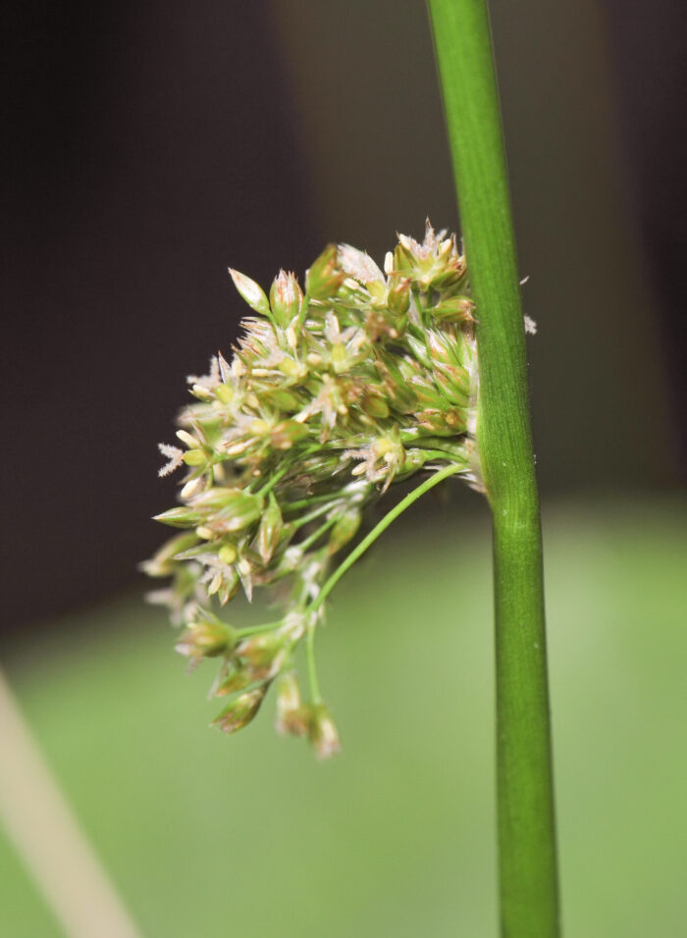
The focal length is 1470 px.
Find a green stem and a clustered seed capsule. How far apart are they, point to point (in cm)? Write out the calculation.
Green stem: pixel (381, 530), depth ~ 6.5 cm
Clustered seed capsule: pixel (312, 453), depth ~ 6.8 cm
Gap in the image plane ~ 0.5 cm
Depth gap = 6.8 - 6.5 = 0.3 cm
Straight-line distance = sqrt(gap in the image plane**2 + depth gap**2) = sqrt(0.5**2 + 0.3**2) = 0.6 cm
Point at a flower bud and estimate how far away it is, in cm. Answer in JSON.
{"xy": [228, 508], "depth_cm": 6.7}
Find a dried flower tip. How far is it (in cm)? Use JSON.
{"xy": [290, 706], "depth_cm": 6.9}
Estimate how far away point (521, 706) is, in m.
0.063
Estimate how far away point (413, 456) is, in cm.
6.7
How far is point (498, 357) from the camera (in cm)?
6.0
